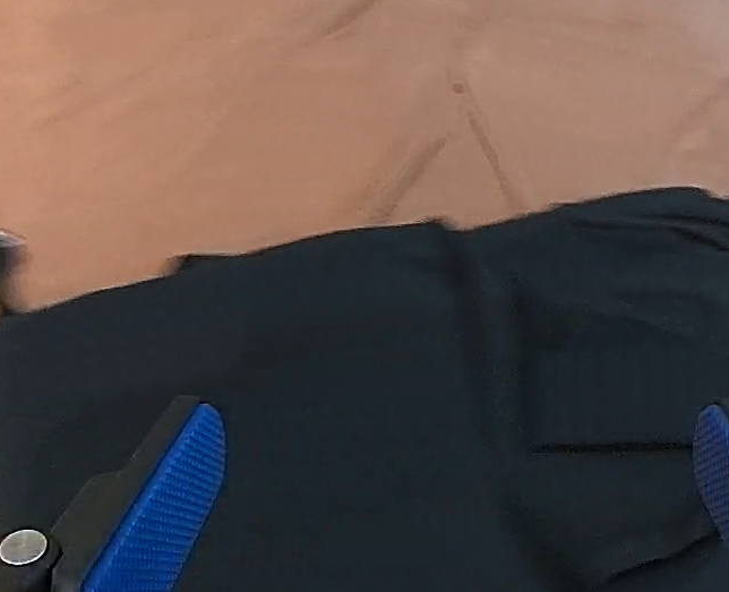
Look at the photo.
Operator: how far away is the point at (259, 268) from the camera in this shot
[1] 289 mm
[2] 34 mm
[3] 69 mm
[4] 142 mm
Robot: 1
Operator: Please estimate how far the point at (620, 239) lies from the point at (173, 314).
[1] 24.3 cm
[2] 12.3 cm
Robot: 1
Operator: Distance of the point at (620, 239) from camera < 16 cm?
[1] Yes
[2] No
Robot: 2
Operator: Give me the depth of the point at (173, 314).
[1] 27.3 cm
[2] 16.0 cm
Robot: 1
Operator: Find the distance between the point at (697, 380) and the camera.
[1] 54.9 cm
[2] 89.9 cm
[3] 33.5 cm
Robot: 3
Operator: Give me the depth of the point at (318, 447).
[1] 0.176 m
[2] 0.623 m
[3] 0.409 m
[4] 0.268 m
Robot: 4
